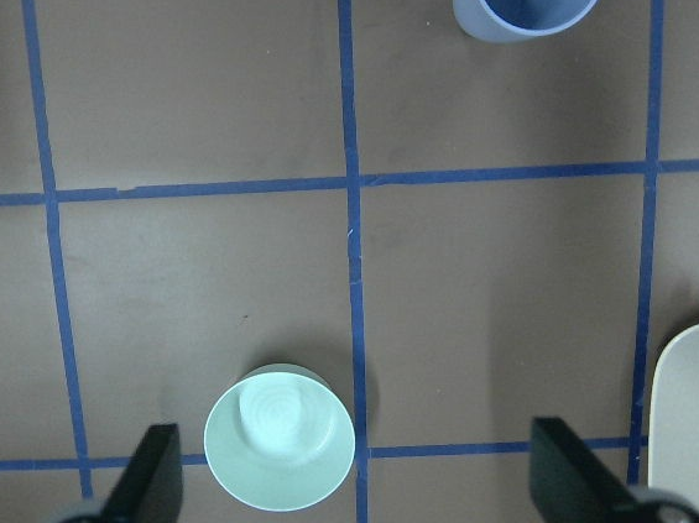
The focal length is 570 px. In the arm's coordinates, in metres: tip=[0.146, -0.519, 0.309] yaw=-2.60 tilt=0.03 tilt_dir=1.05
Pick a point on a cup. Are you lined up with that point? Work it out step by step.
Cup: at (280, 439)
Spot straight below the gripper: (334, 257)
Error right in the picture: about -0.048 m
Error up in the picture: about -0.160 m
Picture right, in the arm's axes = (cos(yaw), sin(yaw)) = (cos(-2.60), sin(-2.60)) = (-0.857, -0.516)
Picture up, in the arm's axes = (-sin(yaw), cos(yaw)) = (0.516, -0.857)
Move = error right * picture right + error up * picture up = -0.048 * (-0.857, -0.516) + (-0.160) * (0.516, -0.857) = (-0.041, 0.162) m
Target = tip + move = (0.146, -0.519) + (-0.041, 0.162) = (0.105, -0.357) m
Length of the move = sqrt((-0.041)^2 + 0.162^2) = 0.167 m
Lined up (within 0.02 m)? 0.167 >= 0.02, so no
